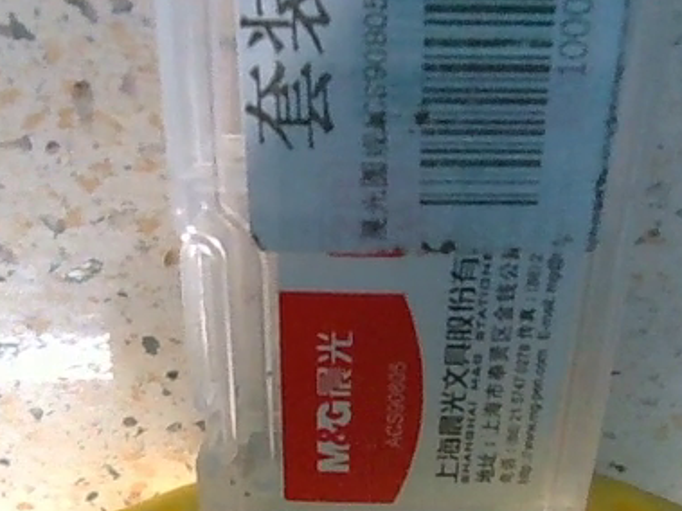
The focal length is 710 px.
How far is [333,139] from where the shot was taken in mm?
59

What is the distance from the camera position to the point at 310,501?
7.4 cm

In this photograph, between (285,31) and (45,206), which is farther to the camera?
(45,206)

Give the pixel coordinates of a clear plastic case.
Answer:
(398,179)

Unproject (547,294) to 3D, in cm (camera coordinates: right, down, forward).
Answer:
(1.9, 0.4, 6.3)

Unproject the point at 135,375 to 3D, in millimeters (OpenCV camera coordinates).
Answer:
(-25, 15, 87)

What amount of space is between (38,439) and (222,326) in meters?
0.040

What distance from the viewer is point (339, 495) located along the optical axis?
0.073 meters

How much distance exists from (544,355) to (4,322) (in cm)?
6.2

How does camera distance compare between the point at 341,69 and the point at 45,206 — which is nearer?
the point at 341,69

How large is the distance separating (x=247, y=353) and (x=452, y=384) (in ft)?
0.065

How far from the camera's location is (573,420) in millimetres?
69

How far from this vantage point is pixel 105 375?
87 millimetres

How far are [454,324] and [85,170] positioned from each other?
0.043m

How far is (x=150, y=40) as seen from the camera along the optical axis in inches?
2.82

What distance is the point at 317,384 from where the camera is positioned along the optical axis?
0.223ft

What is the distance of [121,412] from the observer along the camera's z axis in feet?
0.292
